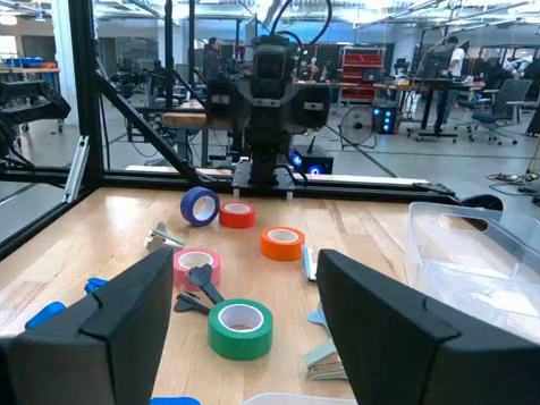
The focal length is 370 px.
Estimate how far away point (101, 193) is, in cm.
74.4
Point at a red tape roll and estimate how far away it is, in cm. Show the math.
Location: (237, 216)
Opposite edges: (219, 214), (255, 214)
Size in the image = 255 − 219 = 36 px
Physical size ≈ 5.9 cm
Depth = focal length × physical size ÷ size in the image = 370 × 5.9 ÷ 36 = 60.6 cm
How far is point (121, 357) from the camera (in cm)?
6.7
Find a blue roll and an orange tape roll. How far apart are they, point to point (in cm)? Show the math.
Blue roll: pixel (200, 217), depth ≈ 60.1 cm
Orange tape roll: pixel (283, 238), depth ≈ 52.0 cm
Difference in the image plane ≈ 12.3 cm
Depth difference = 60.1 − 52.0 = 8.1 cm
Straight-line distance = √(difference in the image plane² + depth difference²) = √(12.3² + 8.1²) = 14.7 cm
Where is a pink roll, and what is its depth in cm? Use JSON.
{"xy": [192, 256], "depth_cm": 46.1}
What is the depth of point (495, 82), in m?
4.411
